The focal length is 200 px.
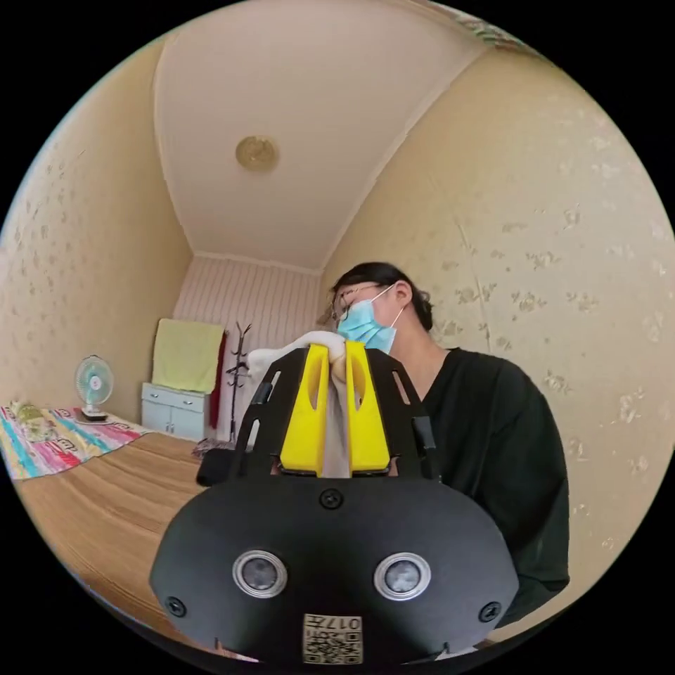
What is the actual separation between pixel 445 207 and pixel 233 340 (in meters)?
2.949

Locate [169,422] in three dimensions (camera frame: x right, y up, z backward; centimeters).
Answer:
(-218.5, -98.9, -184.1)

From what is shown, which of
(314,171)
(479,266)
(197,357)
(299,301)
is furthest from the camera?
(299,301)

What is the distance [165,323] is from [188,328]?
401 mm

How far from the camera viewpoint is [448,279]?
0.764 m

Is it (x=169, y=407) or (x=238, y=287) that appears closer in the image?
(x=169, y=407)

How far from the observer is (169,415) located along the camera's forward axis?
1865mm

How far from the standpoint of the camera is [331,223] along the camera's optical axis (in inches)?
87.36

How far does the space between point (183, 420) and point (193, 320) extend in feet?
4.957

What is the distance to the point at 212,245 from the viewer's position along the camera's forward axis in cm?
259.6

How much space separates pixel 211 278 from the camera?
275.5cm

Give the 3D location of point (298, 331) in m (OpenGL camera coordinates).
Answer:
(-0.666, 0.214, -3.043)

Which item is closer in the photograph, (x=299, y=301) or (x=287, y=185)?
(x=287, y=185)

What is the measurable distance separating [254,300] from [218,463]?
98.95 inches

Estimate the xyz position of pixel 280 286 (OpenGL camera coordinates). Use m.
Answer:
(-0.984, 0.958, -3.070)

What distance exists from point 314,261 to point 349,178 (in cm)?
149.4

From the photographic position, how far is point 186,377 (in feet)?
7.077

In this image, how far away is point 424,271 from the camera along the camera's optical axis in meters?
0.915

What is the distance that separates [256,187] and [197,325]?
1.954m

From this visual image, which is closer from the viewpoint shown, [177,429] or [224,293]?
[177,429]

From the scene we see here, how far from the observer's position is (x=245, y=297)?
2871 mm

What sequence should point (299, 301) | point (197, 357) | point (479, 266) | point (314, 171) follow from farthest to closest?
point (299, 301) > point (197, 357) > point (314, 171) > point (479, 266)

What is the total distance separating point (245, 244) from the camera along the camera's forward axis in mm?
2613
